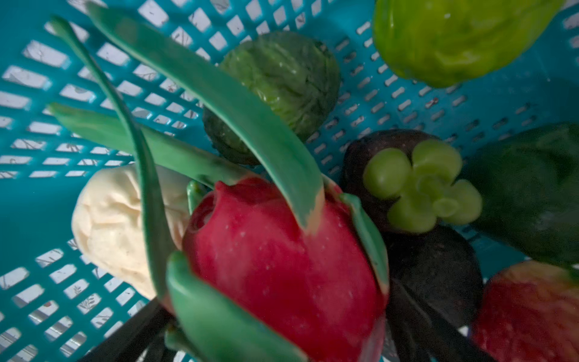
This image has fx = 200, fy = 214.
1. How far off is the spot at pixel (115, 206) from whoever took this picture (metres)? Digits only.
0.112
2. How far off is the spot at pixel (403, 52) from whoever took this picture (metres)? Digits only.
0.093
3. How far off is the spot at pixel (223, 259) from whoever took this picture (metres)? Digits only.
0.063
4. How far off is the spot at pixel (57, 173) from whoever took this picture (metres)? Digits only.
0.112
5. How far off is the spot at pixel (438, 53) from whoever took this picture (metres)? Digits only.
0.086
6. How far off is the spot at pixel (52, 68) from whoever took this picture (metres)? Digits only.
0.072
